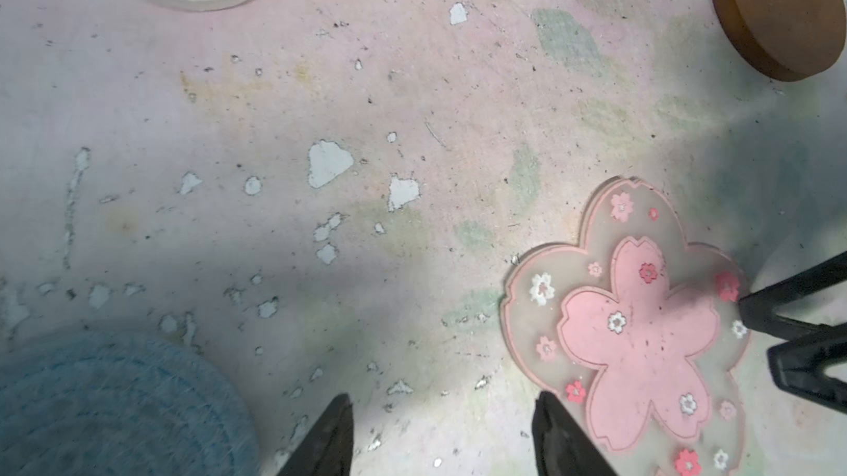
To center the blue-grey crocheted coaster near (95, 410) on the gripper's axis, what sideways and vertical motion is required?
1: left by 12.0 centimeters, then down by 2.7 centimeters
2: left by 12.0 centimeters, then up by 2.7 centimeters
3: right by 12.0 centimeters, then up by 2.7 centimeters
4: right by 12.0 centimeters, then down by 2.7 centimeters
1

side-to-side offset of the pink flower coaster near (626, 334) from fingertips
1: left by 9.6 centimeters
2: right by 9.6 centimeters
2

How far should the end effector advance along its axis to be level with the pink flower coaster near (626, 334)?
1: 13.0 centimeters
2: 23.8 centimeters
3: 7.1 centimeters
4: 3.9 centimeters
3

How far in the gripper's pointing direction does the blue-grey crocheted coaster near (95, 410) lie beyond the fingertips?
1.9 centimeters.

